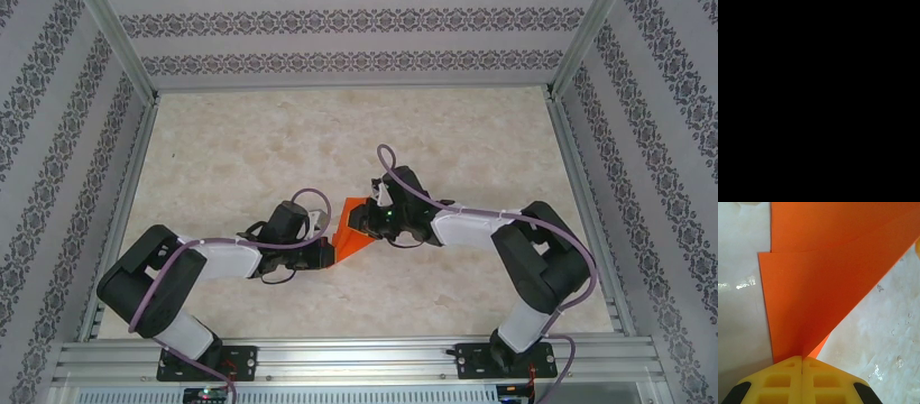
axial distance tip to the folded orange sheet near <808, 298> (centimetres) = 1.6
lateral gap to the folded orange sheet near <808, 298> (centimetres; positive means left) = -0.3
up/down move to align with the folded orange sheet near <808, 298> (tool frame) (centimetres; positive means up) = +3.4
